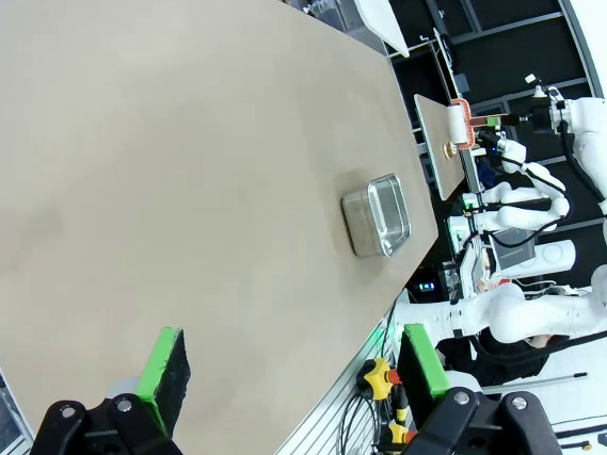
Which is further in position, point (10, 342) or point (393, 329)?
point (393, 329)

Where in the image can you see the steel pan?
(377, 215)

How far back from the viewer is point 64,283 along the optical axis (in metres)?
0.235

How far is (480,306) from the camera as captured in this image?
3.324 feet

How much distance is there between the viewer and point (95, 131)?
276mm

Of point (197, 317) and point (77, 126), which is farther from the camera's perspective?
point (197, 317)

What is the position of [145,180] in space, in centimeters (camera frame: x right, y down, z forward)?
(-13.6, -4.1, 31.5)

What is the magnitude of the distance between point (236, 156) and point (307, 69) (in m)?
0.288

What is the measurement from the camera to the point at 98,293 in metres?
0.257

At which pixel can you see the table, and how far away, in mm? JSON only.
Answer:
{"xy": [162, 159], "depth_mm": 335}

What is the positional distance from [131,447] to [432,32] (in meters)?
5.147

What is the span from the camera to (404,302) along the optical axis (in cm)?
119.4

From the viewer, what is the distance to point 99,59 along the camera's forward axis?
286 mm

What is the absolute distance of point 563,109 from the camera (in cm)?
77.0

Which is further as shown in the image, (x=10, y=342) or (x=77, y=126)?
(x=77, y=126)

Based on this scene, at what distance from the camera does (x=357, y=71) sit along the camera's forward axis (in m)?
0.854

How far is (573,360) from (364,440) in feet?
11.708

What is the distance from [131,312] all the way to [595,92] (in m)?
5.050

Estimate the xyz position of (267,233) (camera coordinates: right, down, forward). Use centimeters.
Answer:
(-4.2, 0.7, 44.7)
